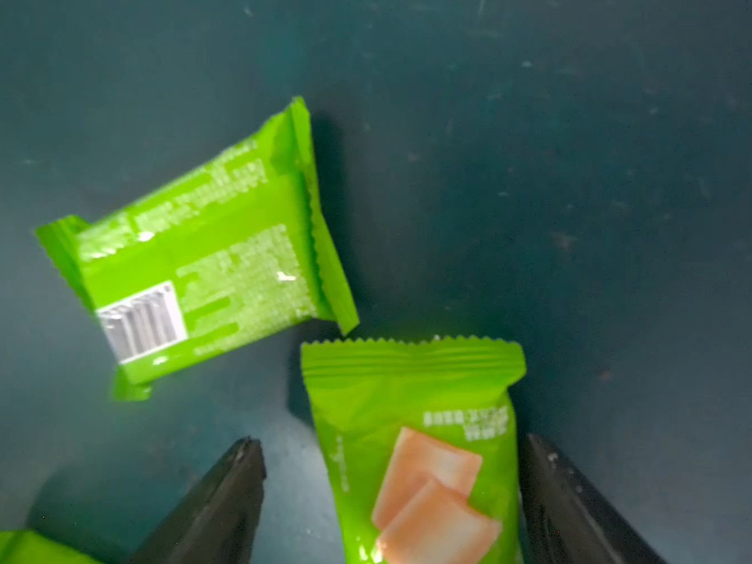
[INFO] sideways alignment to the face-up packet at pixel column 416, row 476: 0.7 cm to the right.
